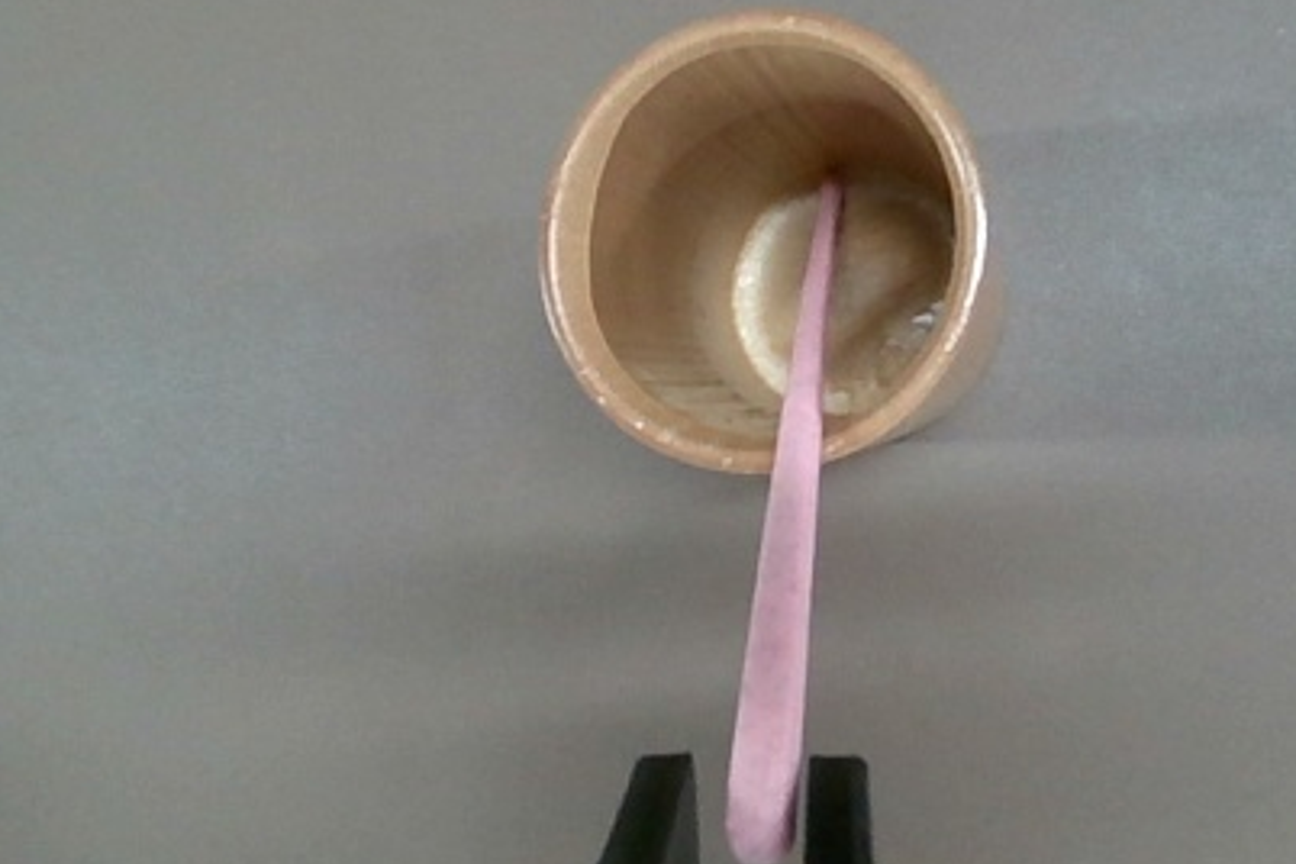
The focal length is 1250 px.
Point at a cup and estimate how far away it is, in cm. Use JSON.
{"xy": [697, 159], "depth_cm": 28.3}
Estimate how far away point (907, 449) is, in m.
0.343
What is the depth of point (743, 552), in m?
0.350
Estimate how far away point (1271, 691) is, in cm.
32.7
